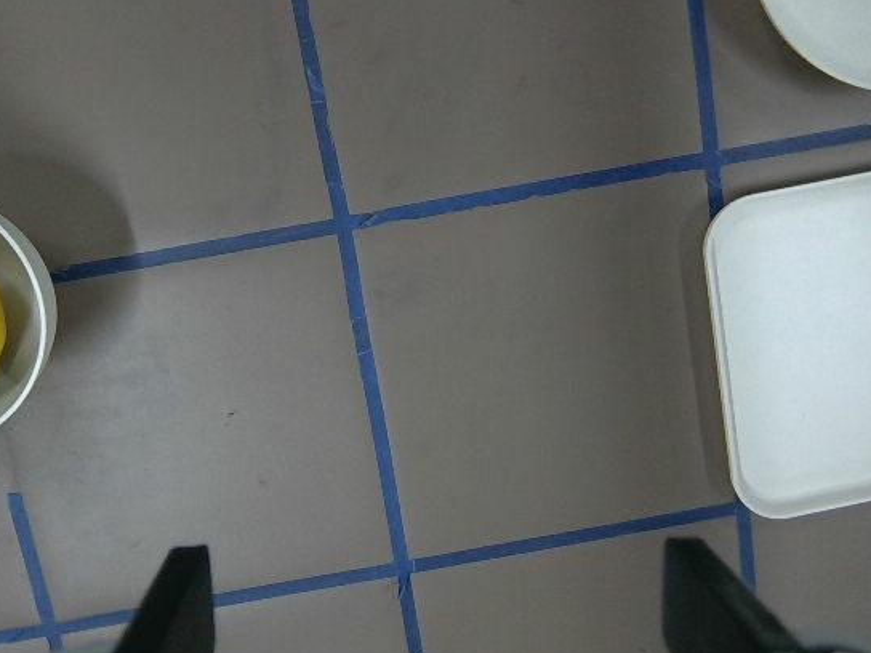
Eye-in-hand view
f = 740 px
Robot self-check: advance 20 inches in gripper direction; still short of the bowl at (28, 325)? No
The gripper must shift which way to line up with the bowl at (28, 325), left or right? Left
